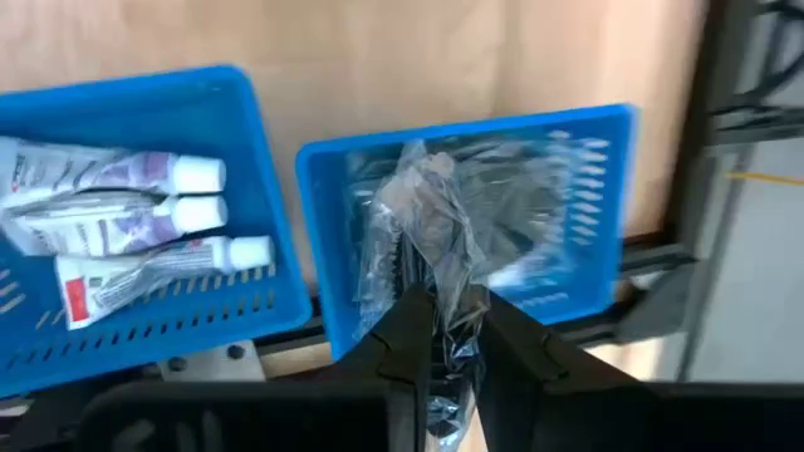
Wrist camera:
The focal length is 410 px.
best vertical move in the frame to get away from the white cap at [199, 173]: down
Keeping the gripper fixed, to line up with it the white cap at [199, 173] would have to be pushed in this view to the right.
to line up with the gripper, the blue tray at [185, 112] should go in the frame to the right.
